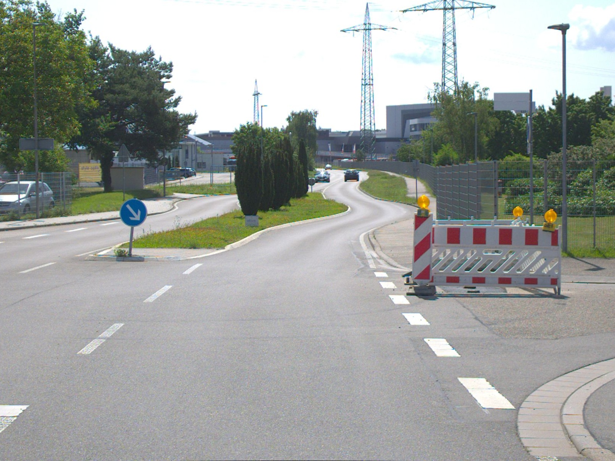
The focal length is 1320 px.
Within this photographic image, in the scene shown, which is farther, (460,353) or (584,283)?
(584,283)

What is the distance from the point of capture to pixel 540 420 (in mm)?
9197

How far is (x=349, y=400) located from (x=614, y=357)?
3808mm

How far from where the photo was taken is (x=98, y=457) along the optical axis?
7.68 metres

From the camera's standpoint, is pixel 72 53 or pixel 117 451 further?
pixel 72 53

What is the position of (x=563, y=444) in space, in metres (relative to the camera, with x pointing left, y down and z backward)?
(-1.61, 1.34, -8.29)

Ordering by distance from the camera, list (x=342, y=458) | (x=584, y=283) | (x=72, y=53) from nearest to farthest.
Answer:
(x=342, y=458), (x=584, y=283), (x=72, y=53)

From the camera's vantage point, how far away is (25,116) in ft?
229

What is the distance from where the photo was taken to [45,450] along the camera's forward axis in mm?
7953

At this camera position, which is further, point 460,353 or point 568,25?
point 568,25

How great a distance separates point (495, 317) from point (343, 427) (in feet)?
25.8

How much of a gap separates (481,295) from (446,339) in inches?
251

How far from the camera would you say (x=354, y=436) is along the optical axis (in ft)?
27.9

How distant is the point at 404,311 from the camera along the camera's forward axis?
17.2 metres

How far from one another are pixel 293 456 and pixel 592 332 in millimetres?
7856

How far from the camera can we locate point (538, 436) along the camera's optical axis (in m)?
8.66

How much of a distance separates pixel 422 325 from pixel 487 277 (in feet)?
17.0

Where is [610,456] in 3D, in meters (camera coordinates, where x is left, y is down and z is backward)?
(-1.78, 1.32, -7.79)

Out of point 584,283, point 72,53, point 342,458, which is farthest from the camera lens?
point 72,53

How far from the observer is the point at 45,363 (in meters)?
11.7

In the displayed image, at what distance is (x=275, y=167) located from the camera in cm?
6188

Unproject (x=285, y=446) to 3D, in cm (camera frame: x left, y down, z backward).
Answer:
(14, 132, -813)

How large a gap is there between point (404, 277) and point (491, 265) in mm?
1825
